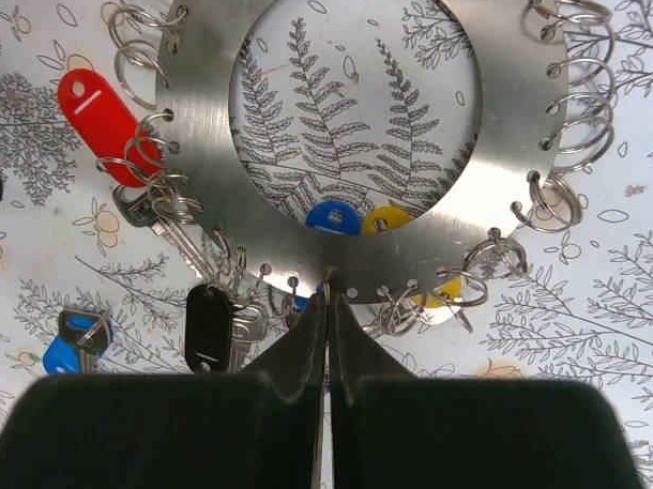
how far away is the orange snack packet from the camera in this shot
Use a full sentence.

This photo doesn't show any orange snack packet.

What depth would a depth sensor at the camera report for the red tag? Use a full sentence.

The picture puts the red tag at a depth of 6.4 inches.

